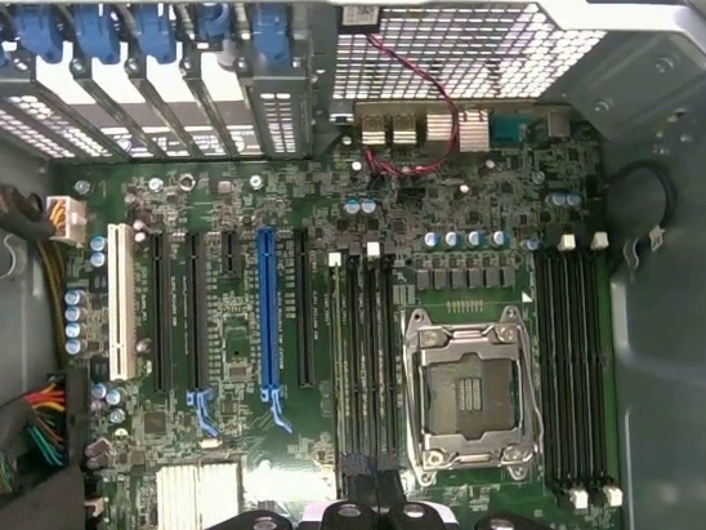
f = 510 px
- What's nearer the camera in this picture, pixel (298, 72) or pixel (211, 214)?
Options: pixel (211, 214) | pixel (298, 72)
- pixel (298, 72)
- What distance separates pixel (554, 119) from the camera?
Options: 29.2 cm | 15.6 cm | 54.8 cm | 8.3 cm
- 29.2 cm
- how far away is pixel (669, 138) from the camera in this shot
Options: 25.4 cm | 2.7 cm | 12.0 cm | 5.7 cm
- 25.4 cm
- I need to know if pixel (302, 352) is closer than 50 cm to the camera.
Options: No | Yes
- Yes
